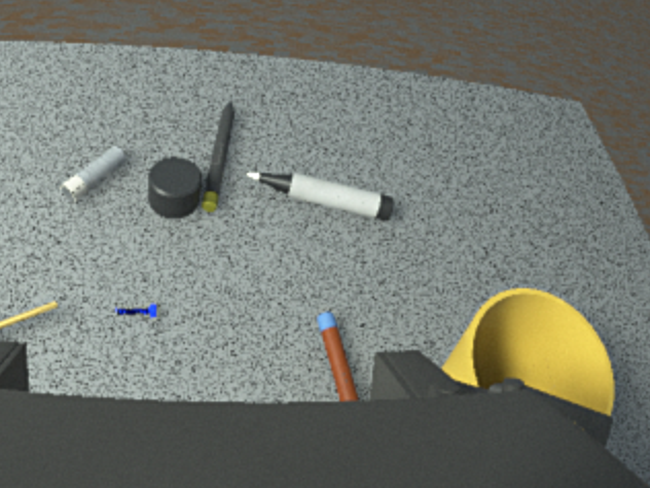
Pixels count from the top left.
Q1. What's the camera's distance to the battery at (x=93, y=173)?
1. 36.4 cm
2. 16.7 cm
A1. 1. 36.4 cm

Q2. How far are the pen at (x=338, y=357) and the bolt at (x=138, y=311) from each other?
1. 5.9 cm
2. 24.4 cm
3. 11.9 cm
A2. 3. 11.9 cm

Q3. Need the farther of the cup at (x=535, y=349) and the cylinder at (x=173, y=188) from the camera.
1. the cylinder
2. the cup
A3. 1. the cylinder

